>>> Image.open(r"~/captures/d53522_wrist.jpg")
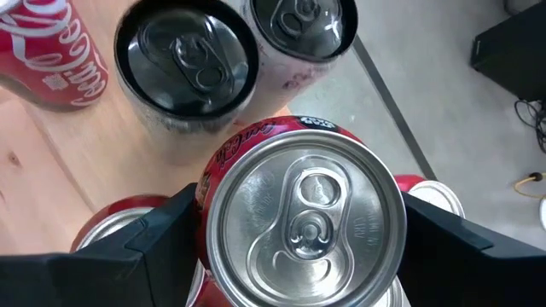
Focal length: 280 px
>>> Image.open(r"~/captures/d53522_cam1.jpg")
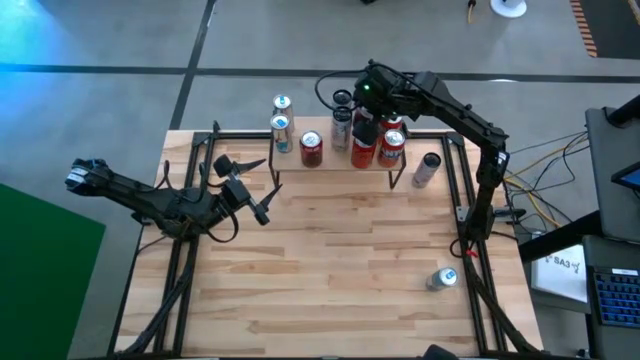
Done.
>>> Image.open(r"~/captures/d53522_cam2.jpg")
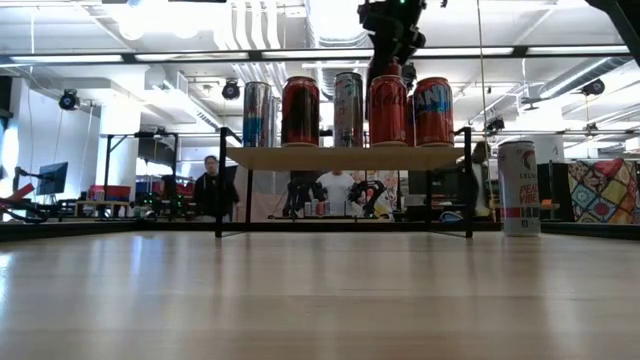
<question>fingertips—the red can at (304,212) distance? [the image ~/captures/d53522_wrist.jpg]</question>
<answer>Estimated at 36 mm.</answer>
